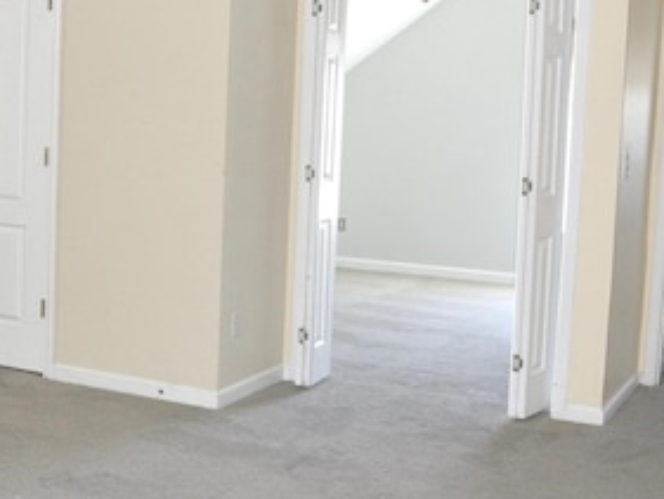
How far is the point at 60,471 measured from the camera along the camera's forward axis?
423cm

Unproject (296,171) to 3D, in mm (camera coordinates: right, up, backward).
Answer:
(-170, 368, -5656)

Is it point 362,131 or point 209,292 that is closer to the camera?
point 209,292

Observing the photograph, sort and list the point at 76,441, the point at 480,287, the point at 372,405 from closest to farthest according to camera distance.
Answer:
the point at 76,441 < the point at 372,405 < the point at 480,287

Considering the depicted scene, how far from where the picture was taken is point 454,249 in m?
9.73

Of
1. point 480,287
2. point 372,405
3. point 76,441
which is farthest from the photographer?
point 480,287

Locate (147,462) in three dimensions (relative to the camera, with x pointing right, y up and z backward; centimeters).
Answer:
(-68, -79, -441)

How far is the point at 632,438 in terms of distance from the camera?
16.9ft

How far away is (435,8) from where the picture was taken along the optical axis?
970 cm

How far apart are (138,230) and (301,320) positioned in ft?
3.01

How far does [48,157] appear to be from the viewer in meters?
5.45

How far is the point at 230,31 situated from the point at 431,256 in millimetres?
5023

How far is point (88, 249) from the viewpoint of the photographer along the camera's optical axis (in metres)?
5.42

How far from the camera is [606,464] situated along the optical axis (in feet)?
15.6

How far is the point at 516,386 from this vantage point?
5304 mm

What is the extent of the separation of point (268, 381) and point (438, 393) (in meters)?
0.81

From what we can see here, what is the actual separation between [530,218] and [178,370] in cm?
165

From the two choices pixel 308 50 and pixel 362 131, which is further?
pixel 362 131

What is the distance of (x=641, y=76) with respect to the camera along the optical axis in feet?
18.3

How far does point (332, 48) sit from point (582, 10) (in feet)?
3.75

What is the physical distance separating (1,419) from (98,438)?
48 centimetres

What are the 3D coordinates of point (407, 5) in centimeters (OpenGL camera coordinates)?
(59, 192, -952)

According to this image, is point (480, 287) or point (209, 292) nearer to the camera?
point (209, 292)
